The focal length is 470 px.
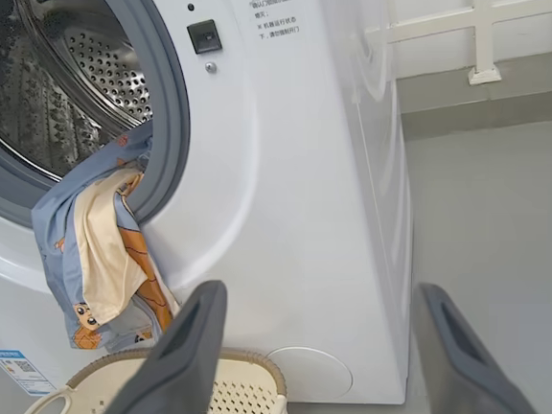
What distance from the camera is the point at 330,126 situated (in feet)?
1.151

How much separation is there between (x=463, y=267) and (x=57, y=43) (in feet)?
2.399

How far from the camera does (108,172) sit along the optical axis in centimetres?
53.2

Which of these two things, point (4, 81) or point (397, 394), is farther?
point (4, 81)

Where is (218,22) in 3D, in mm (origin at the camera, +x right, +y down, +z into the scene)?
(-41, -133, 345)

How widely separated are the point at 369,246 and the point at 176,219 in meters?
0.191

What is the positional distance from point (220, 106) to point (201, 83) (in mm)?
23

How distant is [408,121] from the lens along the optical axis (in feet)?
3.324

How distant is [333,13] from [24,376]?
652 mm

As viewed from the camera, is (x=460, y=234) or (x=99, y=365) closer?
(x=99, y=365)

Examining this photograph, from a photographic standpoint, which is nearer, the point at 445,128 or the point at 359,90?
the point at 359,90

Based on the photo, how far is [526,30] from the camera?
1.065m

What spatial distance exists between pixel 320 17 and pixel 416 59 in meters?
0.912

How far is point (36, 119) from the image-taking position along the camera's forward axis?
2.360ft

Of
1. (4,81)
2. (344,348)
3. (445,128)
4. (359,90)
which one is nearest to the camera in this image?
(359,90)

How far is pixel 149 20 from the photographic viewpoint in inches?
14.01

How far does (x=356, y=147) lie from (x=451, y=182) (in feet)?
1.865

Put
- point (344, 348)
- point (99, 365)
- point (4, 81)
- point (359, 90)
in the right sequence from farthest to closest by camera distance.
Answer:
point (4, 81) → point (99, 365) → point (344, 348) → point (359, 90)

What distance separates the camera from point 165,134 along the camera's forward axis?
0.410 meters

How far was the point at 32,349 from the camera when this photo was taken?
63.0 centimetres

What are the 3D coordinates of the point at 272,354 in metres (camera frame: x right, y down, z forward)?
(-0.003, 0.164, 0.517)

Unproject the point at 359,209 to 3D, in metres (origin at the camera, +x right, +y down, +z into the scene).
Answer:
(0.070, 0.003, 0.386)

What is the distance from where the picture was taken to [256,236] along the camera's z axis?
1.402 ft
